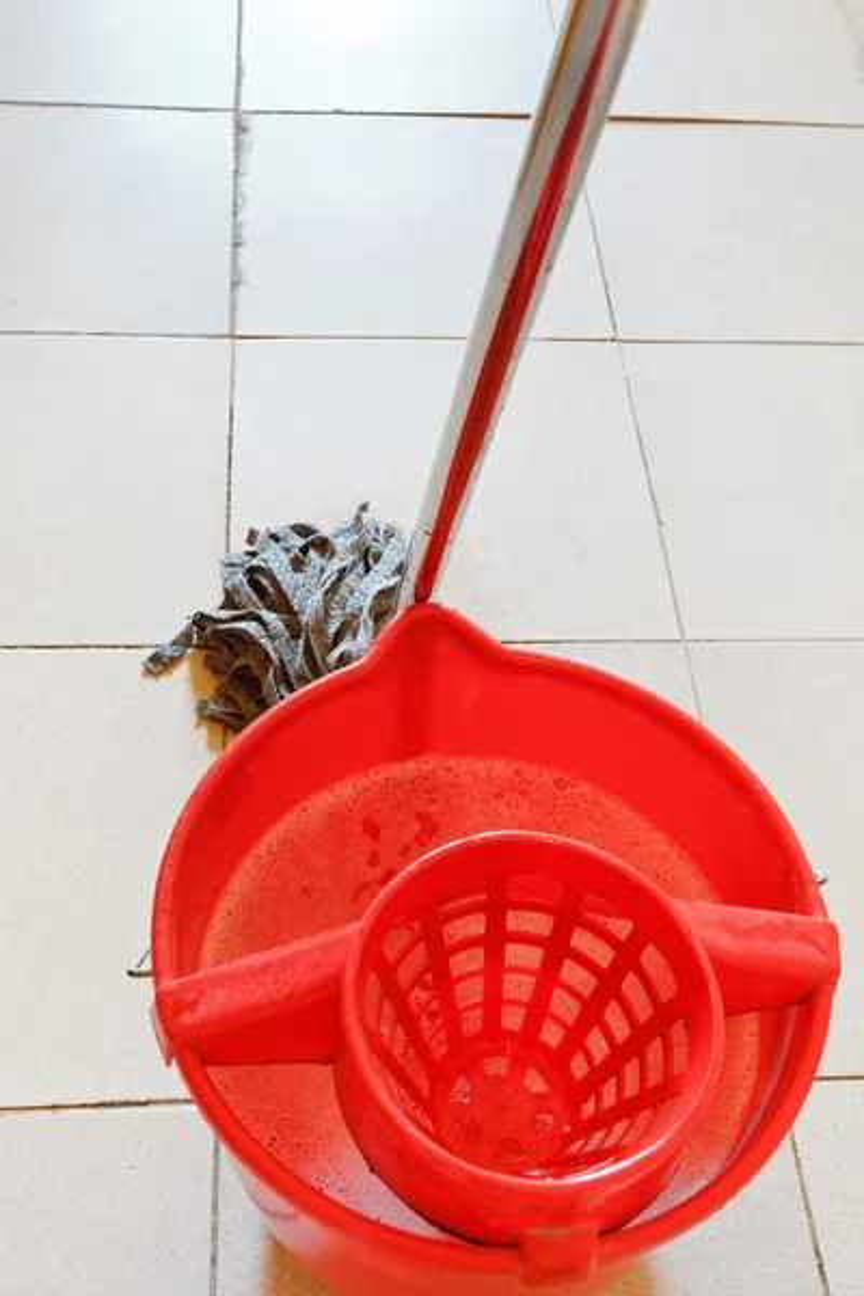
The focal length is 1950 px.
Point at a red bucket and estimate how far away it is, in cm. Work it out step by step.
Position in the image: (621, 815)
Endpoints: (413, 608), (575, 1288)
Size in pixels = √((575 - 413)² + (1288 - 608)²) = 699 px
True size ≈ 30.1 cm
Depth = focal length · true size / size in pixels = 1950 · 30.1 / 699 = 84.0 cm
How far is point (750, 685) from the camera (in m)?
1.130
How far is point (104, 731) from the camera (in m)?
1.068
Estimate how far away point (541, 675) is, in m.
0.859
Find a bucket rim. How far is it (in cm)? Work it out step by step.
Position in the image: (456, 1247)
Endpoints: (262, 716), (709, 1215)
Size in pixels = √((709 - 262)² + (1215 - 716)²) = 670 px
True size ≈ 24.9 cm
Depth = focal length · true size / size in pixels = 1950 · 24.9 / 670 = 72.5 cm
